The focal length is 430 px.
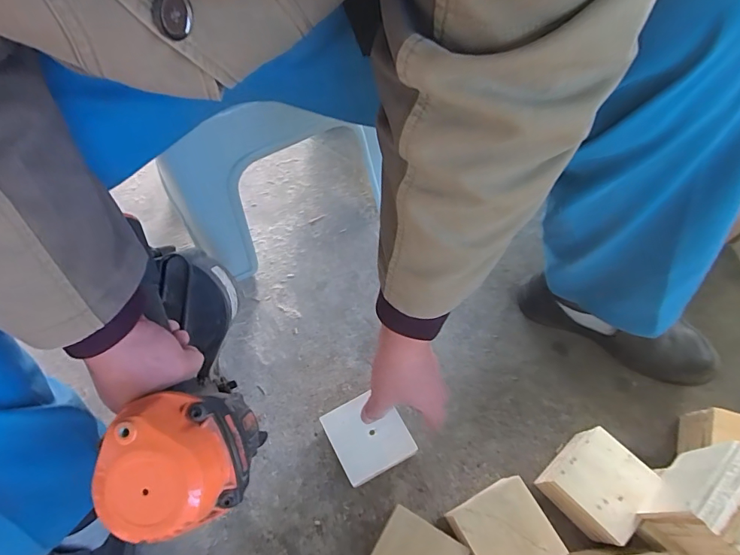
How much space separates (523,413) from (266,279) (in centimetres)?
45.0

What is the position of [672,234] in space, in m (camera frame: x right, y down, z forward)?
(0.268, -0.036, 0.394)

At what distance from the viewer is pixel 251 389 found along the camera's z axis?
0.629 metres

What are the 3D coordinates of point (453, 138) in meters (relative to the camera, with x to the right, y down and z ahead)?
(0.048, -0.079, 0.259)

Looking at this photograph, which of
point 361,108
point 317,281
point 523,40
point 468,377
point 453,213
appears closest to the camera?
point 523,40

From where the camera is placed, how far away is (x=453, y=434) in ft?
1.970

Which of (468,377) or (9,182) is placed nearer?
(9,182)

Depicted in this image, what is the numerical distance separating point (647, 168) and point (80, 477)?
587 millimetres

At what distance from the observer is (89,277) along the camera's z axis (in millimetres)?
310

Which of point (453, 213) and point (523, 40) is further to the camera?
point (453, 213)

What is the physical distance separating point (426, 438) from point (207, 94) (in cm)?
50.6

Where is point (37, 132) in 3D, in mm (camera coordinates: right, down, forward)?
(-210, -90, 276)

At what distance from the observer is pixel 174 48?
8.92 inches

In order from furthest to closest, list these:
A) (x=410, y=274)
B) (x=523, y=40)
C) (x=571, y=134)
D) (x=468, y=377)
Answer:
(x=468, y=377) > (x=410, y=274) > (x=571, y=134) > (x=523, y=40)

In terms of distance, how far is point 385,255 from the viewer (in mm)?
377

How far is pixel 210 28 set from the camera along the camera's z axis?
235 millimetres

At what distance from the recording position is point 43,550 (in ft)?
1.295

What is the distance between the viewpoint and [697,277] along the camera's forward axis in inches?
16.57

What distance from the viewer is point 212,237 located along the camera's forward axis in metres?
0.622

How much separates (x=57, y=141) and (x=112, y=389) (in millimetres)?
198

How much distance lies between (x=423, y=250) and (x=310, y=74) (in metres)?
0.191

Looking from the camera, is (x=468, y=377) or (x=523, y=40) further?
(x=468, y=377)

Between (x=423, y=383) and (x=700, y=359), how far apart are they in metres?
0.430
